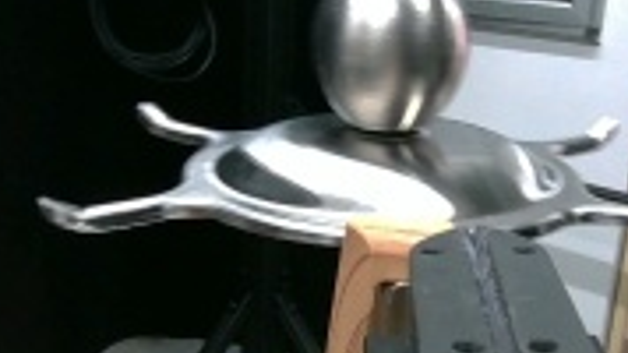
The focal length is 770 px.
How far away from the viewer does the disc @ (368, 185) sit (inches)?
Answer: 5.7
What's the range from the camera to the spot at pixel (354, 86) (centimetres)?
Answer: 15.3
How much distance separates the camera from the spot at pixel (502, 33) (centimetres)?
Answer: 155.8
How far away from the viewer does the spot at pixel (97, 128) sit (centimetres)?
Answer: 164.2
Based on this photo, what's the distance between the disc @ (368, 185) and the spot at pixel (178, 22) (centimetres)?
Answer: 159.3
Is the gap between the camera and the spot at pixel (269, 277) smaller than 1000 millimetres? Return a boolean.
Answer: False
